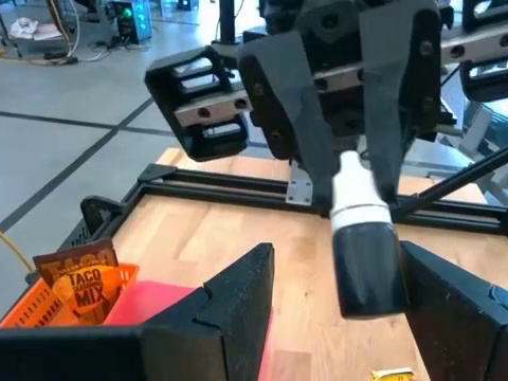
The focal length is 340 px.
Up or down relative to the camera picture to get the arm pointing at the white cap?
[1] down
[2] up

[2] up

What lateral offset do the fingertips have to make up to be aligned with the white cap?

0.7 cm to the right

